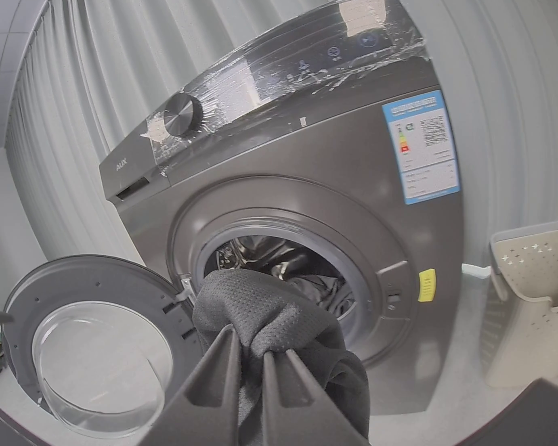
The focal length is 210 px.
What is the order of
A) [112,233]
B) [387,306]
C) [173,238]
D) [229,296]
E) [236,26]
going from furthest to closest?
1. [112,233]
2. [236,26]
3. [173,238]
4. [387,306]
5. [229,296]

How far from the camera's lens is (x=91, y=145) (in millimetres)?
974

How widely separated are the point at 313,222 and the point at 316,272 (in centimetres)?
41.3

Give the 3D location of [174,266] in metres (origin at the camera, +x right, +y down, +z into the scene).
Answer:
(-0.224, 0.098, 0.414)

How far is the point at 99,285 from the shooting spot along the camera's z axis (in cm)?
29.4

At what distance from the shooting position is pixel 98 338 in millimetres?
290

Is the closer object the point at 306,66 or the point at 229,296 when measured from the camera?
the point at 229,296

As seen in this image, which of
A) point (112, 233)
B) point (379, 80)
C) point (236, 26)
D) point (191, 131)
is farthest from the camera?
point (112, 233)

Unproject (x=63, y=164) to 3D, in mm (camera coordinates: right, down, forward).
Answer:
(-1799, -490, 1166)

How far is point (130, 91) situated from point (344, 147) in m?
1.141

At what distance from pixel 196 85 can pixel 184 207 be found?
19.1 cm

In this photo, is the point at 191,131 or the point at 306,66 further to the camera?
the point at 191,131

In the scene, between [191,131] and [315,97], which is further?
[191,131]

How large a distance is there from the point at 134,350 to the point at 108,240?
1.411m

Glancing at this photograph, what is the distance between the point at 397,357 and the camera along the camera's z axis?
324mm

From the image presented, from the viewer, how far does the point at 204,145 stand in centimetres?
25.8

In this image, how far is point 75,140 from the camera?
101.1 cm

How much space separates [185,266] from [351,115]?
0.390 m

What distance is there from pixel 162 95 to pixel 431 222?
1073 millimetres

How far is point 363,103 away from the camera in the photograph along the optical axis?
194mm

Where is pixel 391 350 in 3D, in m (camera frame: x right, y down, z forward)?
(0.206, 0.224, 0.323)

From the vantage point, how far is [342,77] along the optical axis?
0.601ft

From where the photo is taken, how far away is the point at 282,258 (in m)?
0.685
